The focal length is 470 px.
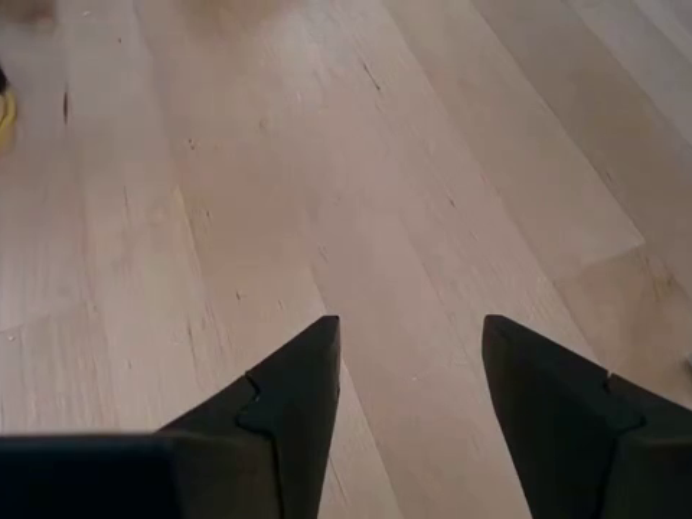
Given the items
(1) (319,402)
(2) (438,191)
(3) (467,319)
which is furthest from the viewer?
(2) (438,191)

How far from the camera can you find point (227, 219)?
0.227 meters

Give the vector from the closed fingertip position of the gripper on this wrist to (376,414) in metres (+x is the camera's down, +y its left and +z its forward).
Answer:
(0.042, 0.005, 0.074)

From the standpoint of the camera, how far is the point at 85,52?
0.289 m

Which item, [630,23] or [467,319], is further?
[630,23]

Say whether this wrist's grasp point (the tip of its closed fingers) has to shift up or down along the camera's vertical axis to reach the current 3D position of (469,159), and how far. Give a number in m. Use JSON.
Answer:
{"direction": "up", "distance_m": 0.067}

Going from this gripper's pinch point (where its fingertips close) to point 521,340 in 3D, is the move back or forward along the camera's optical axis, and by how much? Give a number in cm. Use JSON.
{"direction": "back", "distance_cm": 2.0}

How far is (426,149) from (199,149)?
0.383 ft

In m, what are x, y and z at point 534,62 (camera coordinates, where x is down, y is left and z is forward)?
(-0.105, -0.101, 0.244)

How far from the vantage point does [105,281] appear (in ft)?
0.728

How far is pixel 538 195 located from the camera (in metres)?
0.211

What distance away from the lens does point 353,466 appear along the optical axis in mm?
175

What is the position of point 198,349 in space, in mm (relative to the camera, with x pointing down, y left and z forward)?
(38, 62, 202)

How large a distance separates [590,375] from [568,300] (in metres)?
0.129

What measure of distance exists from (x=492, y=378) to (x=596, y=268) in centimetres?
12.4

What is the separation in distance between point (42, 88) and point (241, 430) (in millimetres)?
300

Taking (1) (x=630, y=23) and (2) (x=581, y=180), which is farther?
(1) (x=630, y=23)

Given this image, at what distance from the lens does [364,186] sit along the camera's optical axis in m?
0.225

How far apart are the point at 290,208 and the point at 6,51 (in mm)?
222

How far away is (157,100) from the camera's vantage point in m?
0.265

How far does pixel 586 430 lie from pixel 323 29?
0.266 meters

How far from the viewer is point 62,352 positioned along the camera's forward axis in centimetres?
21.0

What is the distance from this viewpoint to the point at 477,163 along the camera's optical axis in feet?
0.730

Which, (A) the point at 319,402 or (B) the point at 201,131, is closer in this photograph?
(A) the point at 319,402

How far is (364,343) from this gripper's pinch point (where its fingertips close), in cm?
8.8

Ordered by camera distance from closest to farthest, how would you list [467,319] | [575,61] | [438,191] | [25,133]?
[467,319], [438,191], [575,61], [25,133]

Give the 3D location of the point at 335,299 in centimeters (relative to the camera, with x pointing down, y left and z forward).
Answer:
(1.7, 0.4, 20.4)
